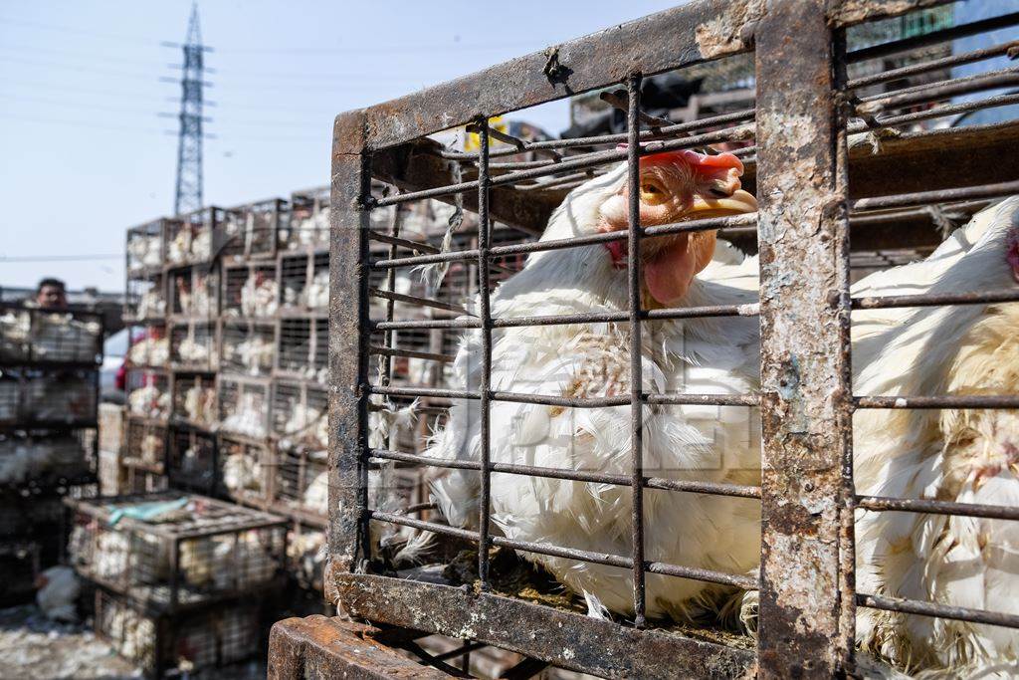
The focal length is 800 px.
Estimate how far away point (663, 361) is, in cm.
53.2
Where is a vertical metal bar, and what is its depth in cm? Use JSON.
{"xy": [635, 342], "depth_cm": 39.3}
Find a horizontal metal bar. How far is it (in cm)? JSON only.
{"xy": [580, 476], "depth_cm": 40.6}
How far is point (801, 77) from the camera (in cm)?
34.8
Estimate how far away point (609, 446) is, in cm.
48.4
